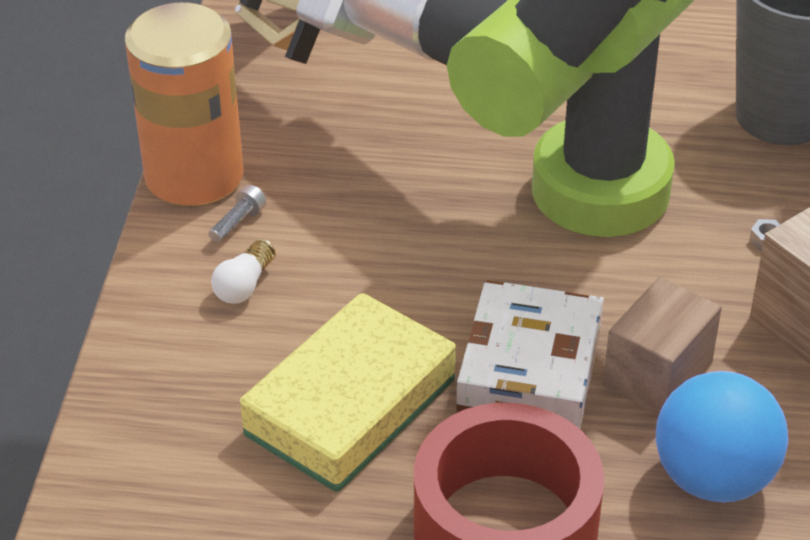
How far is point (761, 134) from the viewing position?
1199 mm

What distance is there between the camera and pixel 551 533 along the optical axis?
89.9cm

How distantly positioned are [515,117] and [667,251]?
153 millimetres

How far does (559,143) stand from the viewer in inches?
45.11

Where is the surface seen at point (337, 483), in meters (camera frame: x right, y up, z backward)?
(-0.037, -0.120, -0.977)

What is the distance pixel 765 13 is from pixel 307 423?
1.334 feet

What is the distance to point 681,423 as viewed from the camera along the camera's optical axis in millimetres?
938

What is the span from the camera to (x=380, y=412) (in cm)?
98.2

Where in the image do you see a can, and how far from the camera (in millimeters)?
[186, 103], 1091 millimeters

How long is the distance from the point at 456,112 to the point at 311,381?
30.0 centimetres

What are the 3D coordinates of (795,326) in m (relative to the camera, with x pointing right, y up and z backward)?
(0.233, -0.034, -1.045)

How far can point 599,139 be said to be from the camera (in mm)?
1097

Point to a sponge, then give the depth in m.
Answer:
[348,391], 0.994 m

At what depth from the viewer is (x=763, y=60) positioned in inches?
45.31

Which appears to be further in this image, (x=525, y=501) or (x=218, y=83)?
(x=218, y=83)

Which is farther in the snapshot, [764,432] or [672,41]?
[672,41]

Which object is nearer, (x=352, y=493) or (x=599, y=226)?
(x=352, y=493)

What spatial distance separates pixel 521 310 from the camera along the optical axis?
1.046 meters

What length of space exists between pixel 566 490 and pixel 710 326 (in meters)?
0.135
